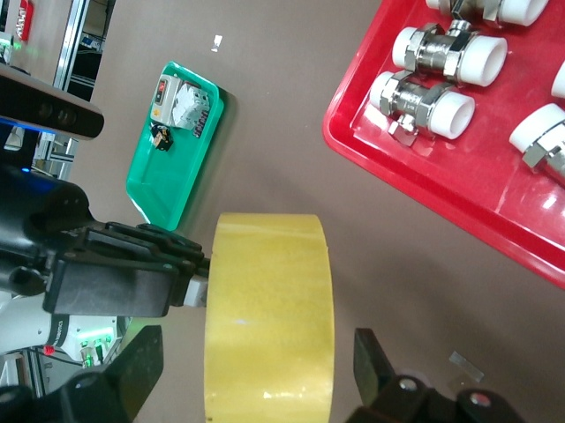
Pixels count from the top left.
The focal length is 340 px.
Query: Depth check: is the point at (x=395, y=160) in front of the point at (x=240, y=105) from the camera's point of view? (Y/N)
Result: Y
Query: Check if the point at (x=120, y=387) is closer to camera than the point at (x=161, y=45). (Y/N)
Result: Y
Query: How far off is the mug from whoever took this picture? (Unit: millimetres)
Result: This photo doesn't show any mug.
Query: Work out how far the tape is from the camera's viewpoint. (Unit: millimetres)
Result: The tape sits about 125 mm away.
